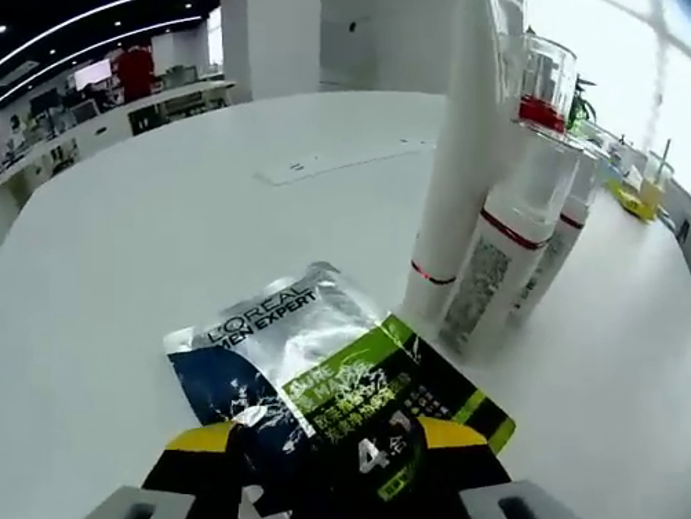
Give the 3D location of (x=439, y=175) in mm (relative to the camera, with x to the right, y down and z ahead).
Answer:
(38, -34, 111)

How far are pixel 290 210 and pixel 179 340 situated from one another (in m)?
0.147

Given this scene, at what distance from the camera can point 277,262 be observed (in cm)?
19.5

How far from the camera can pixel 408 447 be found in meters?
0.102

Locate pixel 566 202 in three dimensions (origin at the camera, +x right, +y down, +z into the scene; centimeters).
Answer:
(10.6, -3.0, 10.8)

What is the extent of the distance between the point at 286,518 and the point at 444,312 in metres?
0.119

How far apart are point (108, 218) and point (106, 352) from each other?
19.8 cm

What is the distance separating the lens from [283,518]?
0.255 ft

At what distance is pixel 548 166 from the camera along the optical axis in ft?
0.254

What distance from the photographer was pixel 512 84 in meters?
0.088

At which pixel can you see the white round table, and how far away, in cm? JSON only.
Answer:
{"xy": [90, 287], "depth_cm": 16.5}

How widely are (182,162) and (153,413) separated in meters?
0.358

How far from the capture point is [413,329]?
6.13 inches

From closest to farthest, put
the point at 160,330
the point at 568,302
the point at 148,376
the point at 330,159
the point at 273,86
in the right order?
the point at 148,376 < the point at 160,330 < the point at 568,302 < the point at 330,159 < the point at 273,86

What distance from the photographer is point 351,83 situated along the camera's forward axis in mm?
2764

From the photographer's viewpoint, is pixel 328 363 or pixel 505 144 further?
pixel 328 363

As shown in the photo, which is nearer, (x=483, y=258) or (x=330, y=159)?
(x=483, y=258)

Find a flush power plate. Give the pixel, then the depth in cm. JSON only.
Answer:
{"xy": [338, 147], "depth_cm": 38.9}

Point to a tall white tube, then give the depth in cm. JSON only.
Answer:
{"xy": [465, 149], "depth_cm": 9.6}

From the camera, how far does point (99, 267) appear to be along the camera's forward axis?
0.602 ft
